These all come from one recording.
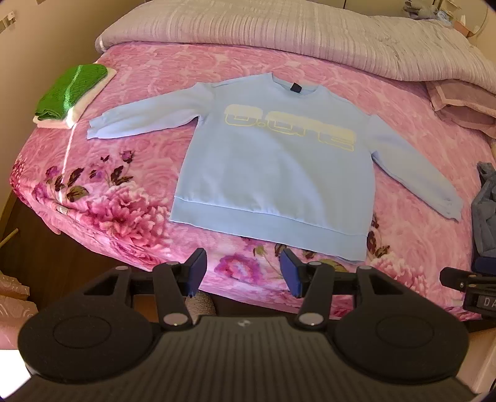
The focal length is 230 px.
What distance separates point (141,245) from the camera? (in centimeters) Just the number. 45.8
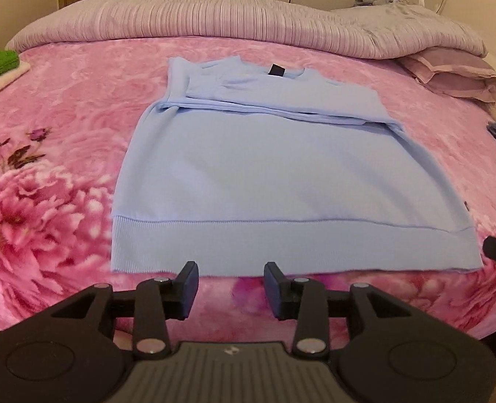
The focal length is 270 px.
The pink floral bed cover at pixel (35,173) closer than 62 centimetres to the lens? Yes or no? yes
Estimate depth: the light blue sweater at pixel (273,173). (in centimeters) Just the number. 30.9
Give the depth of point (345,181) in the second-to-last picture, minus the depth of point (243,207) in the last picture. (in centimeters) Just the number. 25.1
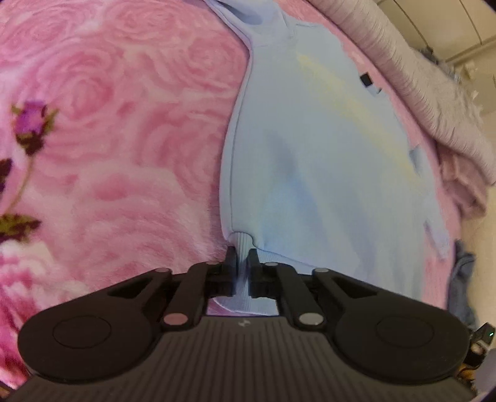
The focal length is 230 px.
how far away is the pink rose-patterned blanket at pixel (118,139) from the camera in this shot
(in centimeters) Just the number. 14.5
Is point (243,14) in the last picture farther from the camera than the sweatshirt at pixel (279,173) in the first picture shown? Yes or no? no
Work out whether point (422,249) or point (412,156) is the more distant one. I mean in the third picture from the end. point (412,156)
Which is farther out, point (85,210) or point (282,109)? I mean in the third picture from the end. point (282,109)
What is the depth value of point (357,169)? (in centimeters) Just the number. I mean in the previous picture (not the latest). 33.6
